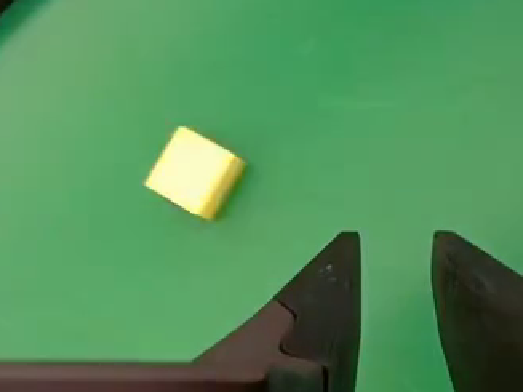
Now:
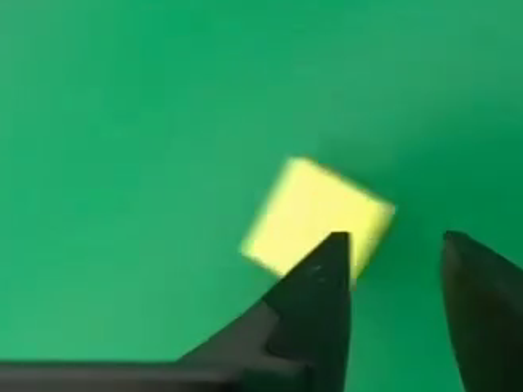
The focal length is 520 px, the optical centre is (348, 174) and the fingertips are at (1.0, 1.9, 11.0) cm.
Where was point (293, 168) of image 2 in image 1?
[177, 129]
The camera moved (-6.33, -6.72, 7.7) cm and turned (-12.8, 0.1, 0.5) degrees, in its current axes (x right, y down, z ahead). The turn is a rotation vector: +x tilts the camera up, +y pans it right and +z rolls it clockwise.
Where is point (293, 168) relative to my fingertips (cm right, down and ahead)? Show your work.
Match in image 1: (177, 129)
Lens distortion: small
Without the rotation = (177, 129) rotated by (12.8, -0.1, -0.5) degrees = (167, 9)
Shift in y = 9 - 168 = -159 px
Pixels from centre = 9 - 174 = -165 px
Depth = (focal length × move down - pixels from centre × move ahead) / shift = (520 × (-6.72) - (-165) × 7.7) / (-159) = (-3494.4 - (-1270.5)) / (-159) = -2223.9 / (-159) = 14.0 cm
Right of the camera = (x - centre x) × depth / focal length = (293 - 348) × 14.0 / 520 = -1.5 cm
Down from the camera = (y - centre y) × depth / focal length = (168 - 174) × 14.0 / 520 = -0.2 cm
Offset = (right, down, depth) - fingertips = (-1.5, -0.2, 14.0) - (1.0, 1.9, 11.0) = (-2.5, -2.1, 3.0) cm
Would closing now pinch that exact spot? no
